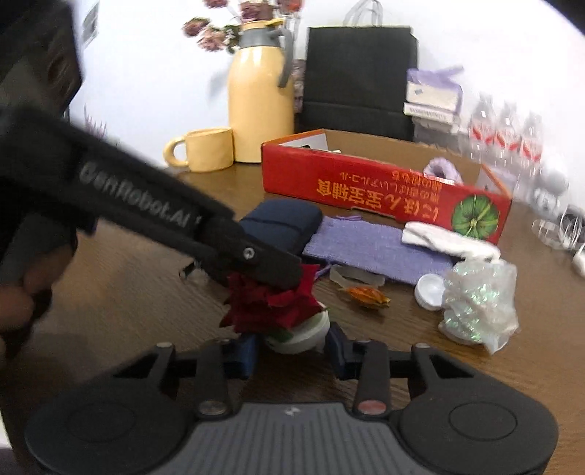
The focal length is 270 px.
The bloom @ (271,303) lies at roughly twelve centimetres from the camera.
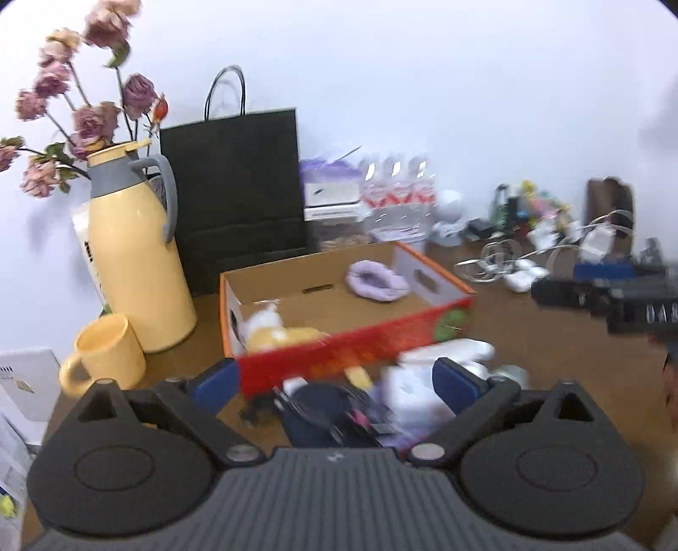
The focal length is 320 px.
The purple scrunchie @ (377,280) lies at roughly fifty-one centimetres from the camera.
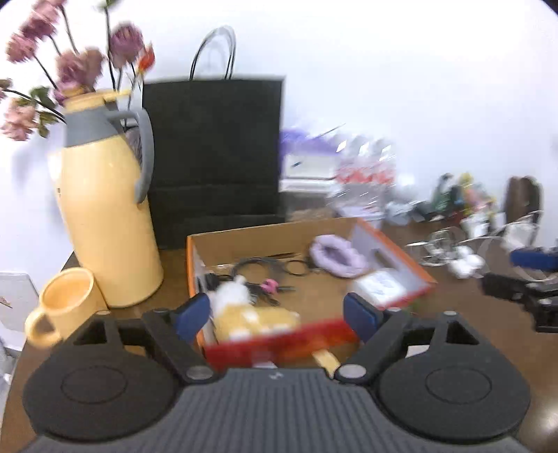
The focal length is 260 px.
The spot at pixel (435,68) lies at roughly fifty centimetres from the camera.
